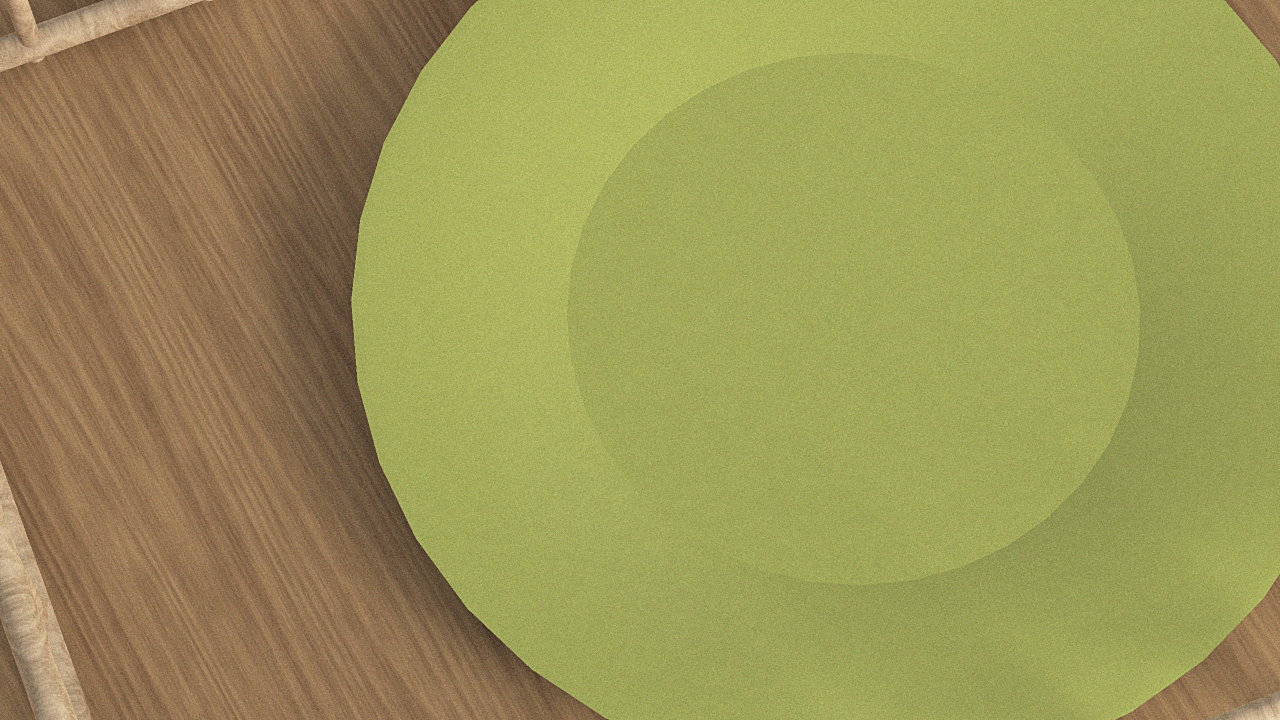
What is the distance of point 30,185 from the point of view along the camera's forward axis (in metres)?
0.968

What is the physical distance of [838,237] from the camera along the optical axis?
956mm

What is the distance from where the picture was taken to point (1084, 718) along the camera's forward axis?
2.954 ft

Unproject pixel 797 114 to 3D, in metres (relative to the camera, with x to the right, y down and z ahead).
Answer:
(0.039, -0.060, 0.968)

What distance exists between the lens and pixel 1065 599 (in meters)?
0.916

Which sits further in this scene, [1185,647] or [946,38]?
[946,38]

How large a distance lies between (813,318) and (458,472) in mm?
94

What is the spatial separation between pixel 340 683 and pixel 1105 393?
0.194 meters

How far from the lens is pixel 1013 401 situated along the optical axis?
3.086 ft

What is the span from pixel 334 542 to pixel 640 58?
0.142 m

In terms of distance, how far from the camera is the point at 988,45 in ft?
3.186

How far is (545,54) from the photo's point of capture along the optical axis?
0.966 metres

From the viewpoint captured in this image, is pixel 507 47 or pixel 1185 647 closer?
pixel 1185 647

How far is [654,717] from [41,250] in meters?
0.194

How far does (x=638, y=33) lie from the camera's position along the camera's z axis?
970 millimetres

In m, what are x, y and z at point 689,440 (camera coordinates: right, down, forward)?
(0.012, 0.019, 0.938)
